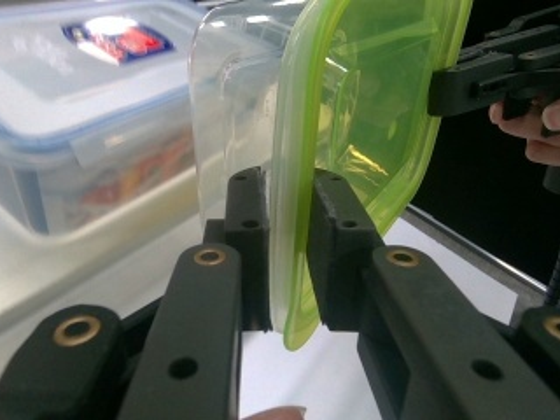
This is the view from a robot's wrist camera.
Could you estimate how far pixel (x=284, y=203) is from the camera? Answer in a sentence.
Measured from the camera, pixel (x=284, y=203) is 10.2 centimetres away.
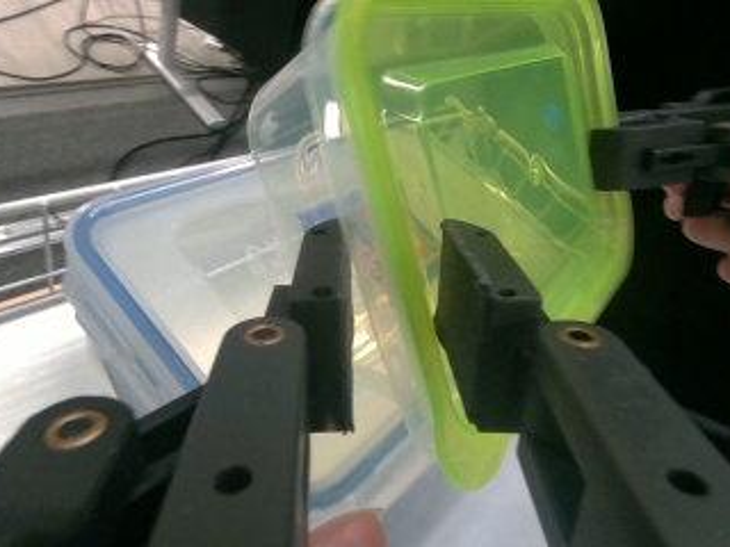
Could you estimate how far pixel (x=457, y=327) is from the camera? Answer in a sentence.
Measured from the camera, pixel (x=457, y=327) is 9.3 centimetres away.
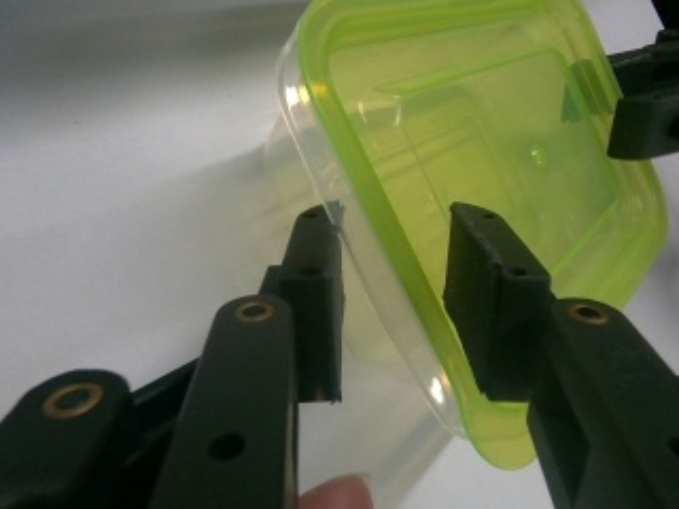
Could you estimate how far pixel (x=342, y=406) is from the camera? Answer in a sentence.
Measured from the camera, pixel (x=342, y=406) is 13.3 centimetres away.
